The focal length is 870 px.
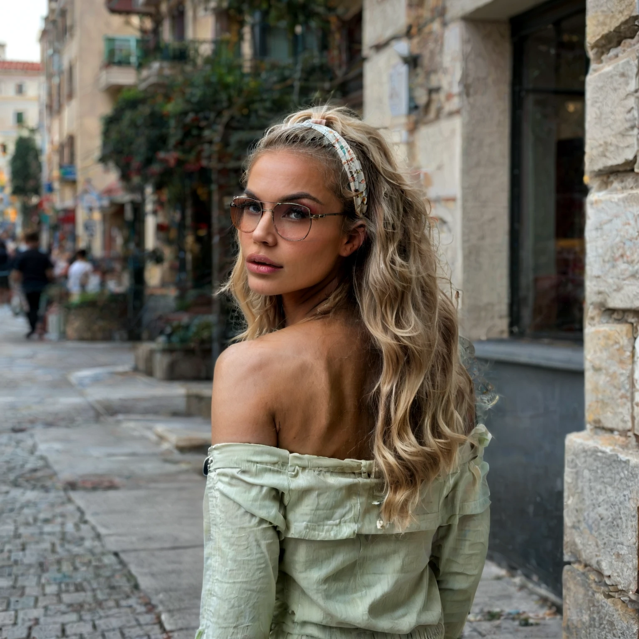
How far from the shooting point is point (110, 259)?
2034 cm

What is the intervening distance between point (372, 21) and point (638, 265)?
3893mm

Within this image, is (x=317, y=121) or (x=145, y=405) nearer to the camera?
(x=317, y=121)

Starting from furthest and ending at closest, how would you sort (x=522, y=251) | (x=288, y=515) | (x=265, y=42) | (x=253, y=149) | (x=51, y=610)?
(x=265, y=42)
(x=522, y=251)
(x=51, y=610)
(x=253, y=149)
(x=288, y=515)

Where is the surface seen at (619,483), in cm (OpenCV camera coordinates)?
(83, 45, 240)

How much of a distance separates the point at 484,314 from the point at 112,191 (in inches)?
844

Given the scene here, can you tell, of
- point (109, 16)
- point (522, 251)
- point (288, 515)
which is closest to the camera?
point (288, 515)

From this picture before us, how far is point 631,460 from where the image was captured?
7.70 ft

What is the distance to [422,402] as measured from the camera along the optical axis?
161 cm

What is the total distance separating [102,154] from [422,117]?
1143 centimetres

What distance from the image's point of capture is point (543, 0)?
4473 mm

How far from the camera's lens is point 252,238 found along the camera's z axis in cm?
161

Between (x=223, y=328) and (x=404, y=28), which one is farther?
(x=223, y=328)

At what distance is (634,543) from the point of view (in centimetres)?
234

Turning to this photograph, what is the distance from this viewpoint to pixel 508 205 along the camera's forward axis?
4.88 metres

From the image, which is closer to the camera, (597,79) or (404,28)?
(597,79)

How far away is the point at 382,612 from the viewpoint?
5.06 ft

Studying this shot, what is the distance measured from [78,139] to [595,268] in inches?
1222

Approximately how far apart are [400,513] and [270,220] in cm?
57

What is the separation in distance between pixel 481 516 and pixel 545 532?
2.32 meters

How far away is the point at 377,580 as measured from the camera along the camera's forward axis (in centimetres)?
154

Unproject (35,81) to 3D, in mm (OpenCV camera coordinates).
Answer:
(-16223, -13608, 49719)

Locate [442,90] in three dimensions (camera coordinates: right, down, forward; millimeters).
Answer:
(705, -1309, 4973)
